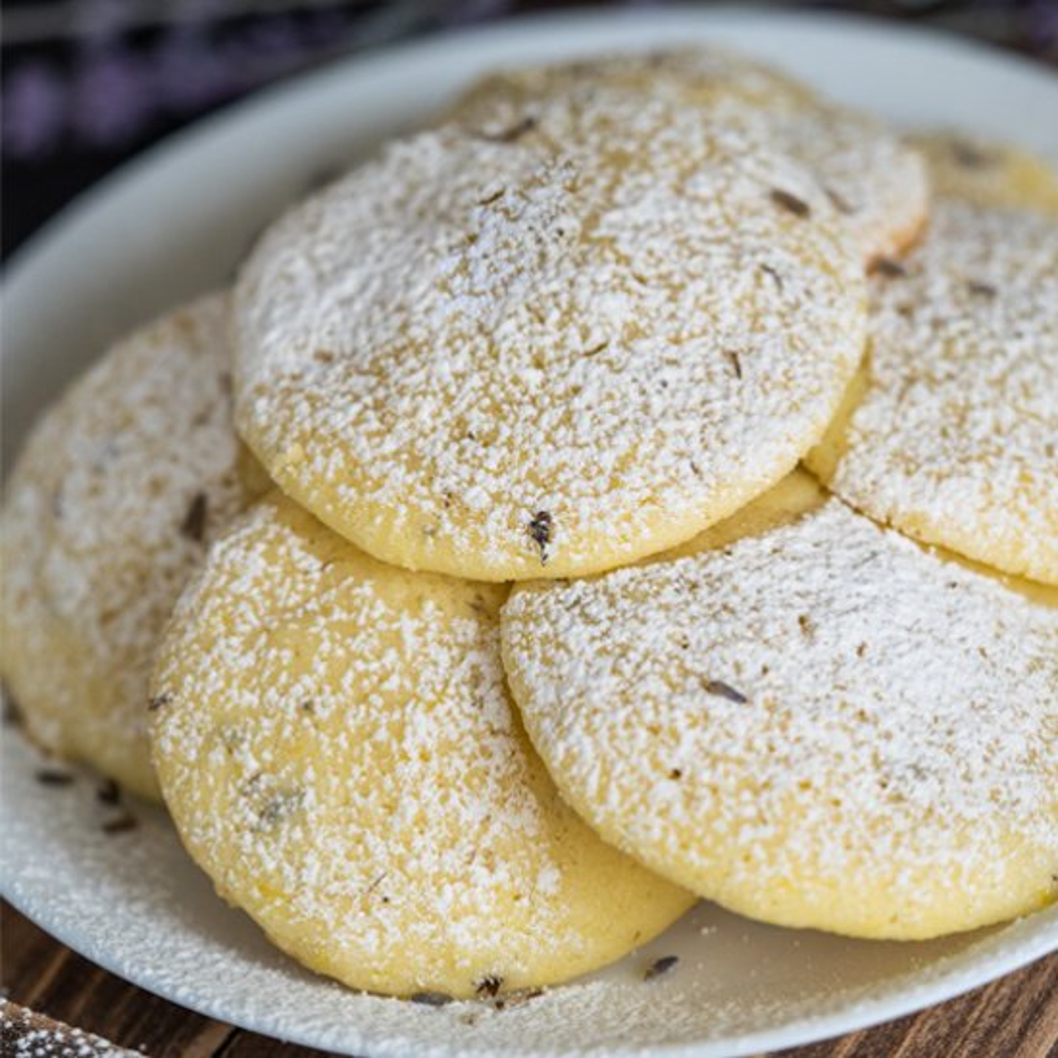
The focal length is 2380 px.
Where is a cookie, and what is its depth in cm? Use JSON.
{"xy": [547, 339], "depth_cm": 25.4}
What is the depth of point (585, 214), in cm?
26.4
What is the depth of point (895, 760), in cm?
23.6
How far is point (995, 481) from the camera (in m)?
0.251
